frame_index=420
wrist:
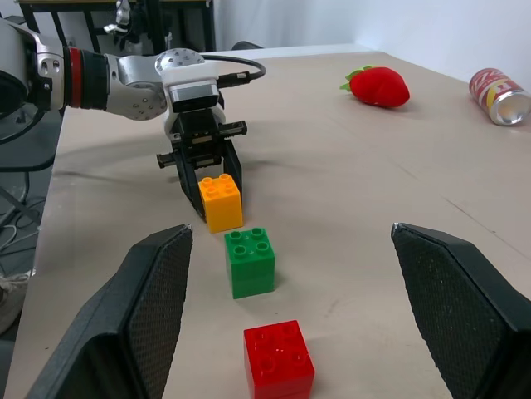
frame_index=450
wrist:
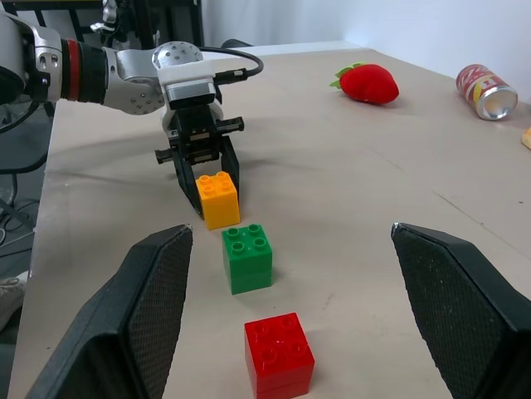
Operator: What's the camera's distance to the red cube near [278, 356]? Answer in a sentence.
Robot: By my estimate, the red cube near [278, 356] is 16.6 cm from the camera.
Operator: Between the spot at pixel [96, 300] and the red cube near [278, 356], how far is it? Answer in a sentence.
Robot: Taking depth into account, the red cube near [278, 356] and the spot at pixel [96, 300] are 12.6 cm apart.
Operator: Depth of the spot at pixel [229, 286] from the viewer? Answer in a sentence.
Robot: From the viewpoint of this photo, the spot at pixel [229, 286] is 24.9 cm away.
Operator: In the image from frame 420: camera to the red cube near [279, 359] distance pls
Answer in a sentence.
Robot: The camera sees the red cube near [279, 359] at a depth of 16.6 cm.
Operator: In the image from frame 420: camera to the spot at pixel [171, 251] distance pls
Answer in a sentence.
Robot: The depth at the spot at pixel [171, 251] is 8.0 cm.
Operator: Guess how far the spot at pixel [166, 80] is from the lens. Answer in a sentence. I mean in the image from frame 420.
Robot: The estimated depth of the spot at pixel [166, 80] from the camera is 28.3 cm.
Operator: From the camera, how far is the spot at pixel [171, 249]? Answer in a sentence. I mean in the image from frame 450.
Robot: The spot at pixel [171, 249] appears at a camera distance of 8.0 cm.
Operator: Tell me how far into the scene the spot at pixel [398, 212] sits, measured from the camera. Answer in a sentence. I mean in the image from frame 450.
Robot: In camera coordinates, the spot at pixel [398, 212] has a depth of 32.9 cm.
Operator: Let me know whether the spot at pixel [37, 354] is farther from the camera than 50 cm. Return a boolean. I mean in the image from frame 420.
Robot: False
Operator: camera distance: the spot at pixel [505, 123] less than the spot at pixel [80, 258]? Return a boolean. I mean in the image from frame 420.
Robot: False
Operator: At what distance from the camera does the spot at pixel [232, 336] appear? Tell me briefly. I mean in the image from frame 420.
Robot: The depth of the spot at pixel [232, 336] is 21.6 cm.
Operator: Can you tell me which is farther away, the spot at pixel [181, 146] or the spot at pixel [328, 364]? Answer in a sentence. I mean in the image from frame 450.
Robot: Of the spot at pixel [181, 146] and the spot at pixel [328, 364], the more distant from the viewpoint is the spot at pixel [181, 146].
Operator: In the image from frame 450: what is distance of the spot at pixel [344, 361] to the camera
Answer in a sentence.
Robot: By my estimate, the spot at pixel [344, 361] is 20.2 cm from the camera.
